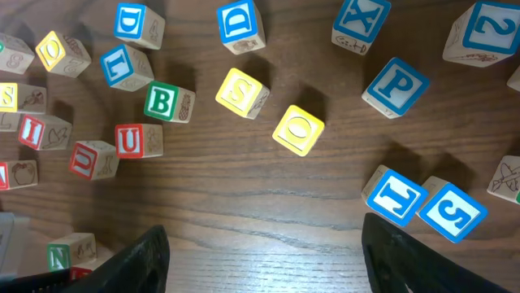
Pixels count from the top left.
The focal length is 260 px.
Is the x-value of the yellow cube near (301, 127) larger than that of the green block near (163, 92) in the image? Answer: yes
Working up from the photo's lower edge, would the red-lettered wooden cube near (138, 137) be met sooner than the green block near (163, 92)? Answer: yes
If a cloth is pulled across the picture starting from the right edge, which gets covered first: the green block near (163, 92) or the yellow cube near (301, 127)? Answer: the yellow cube
